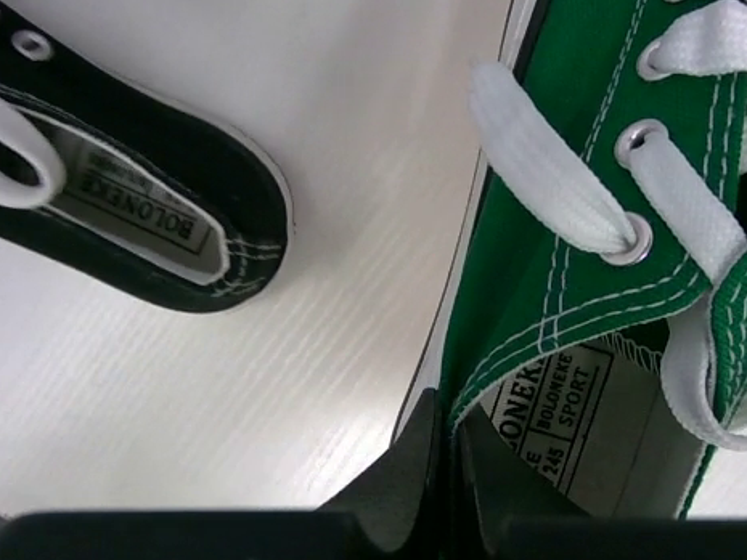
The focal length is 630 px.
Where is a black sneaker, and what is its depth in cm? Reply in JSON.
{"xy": [151, 225], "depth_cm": 21.3}
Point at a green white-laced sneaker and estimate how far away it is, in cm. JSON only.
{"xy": [677, 109], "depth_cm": 12.1}
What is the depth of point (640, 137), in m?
0.122
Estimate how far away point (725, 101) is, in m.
0.117
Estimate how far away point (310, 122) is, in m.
0.228
